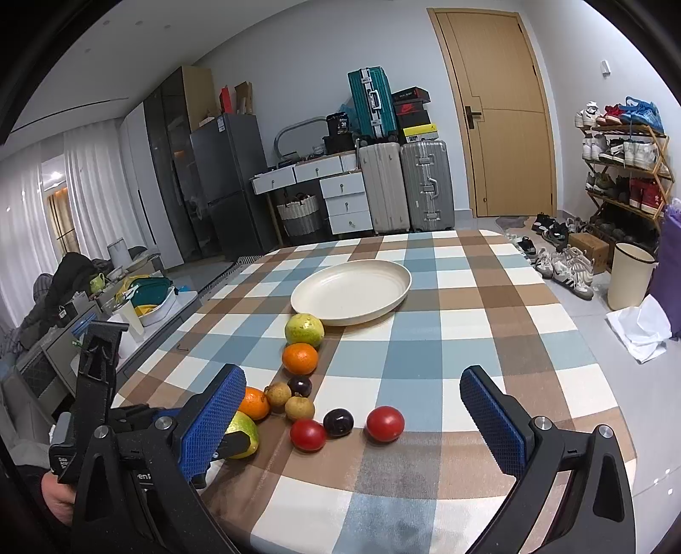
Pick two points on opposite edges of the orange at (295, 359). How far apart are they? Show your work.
Real span ≈ 4.2 cm
Edges: (281, 359), (318, 359)
Span in pixels = 318 − 281 = 37 px
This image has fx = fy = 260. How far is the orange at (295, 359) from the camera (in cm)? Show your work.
Depth = focal length × real span / span in pixels = 260 × 4.2 / 37 = 29.5 cm
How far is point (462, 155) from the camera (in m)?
1.964
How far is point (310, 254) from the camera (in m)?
0.685
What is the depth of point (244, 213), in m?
2.182
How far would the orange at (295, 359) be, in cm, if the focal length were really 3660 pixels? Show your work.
Depth = focal length × real span / span in pixels = 3660 × 4.2 / 37 = 415.5 cm
